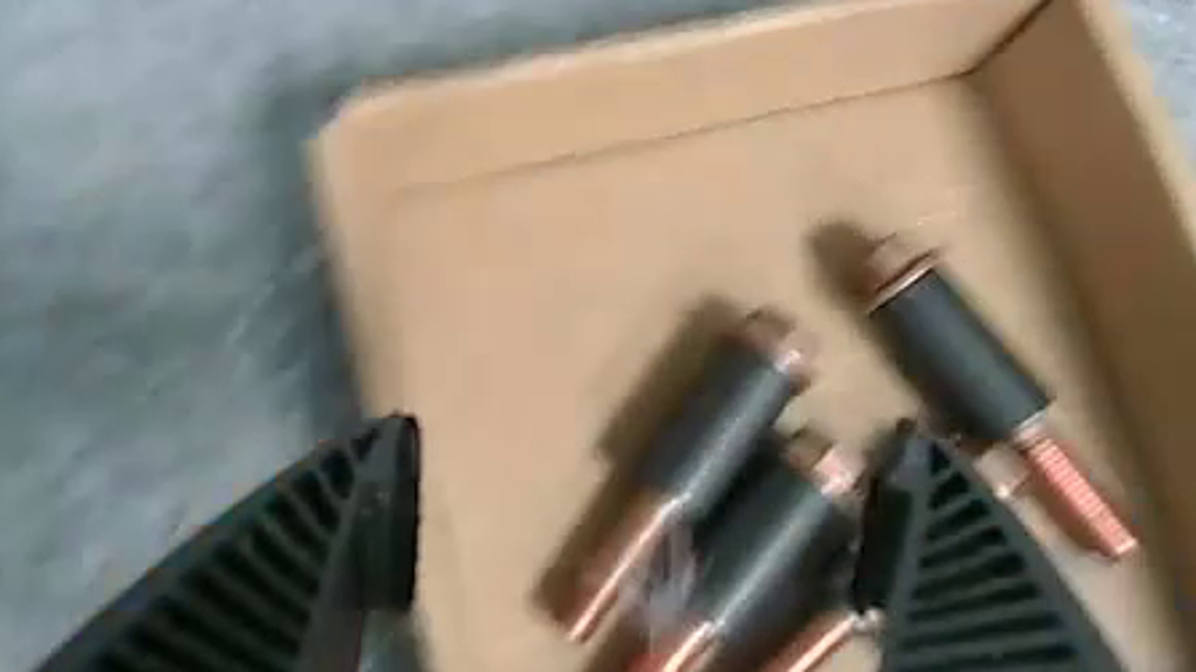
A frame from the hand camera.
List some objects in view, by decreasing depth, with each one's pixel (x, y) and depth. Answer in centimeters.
- black copper bolt: [956, 362], 23.0 cm
- black copper bolt: [745, 386], 22.3 cm

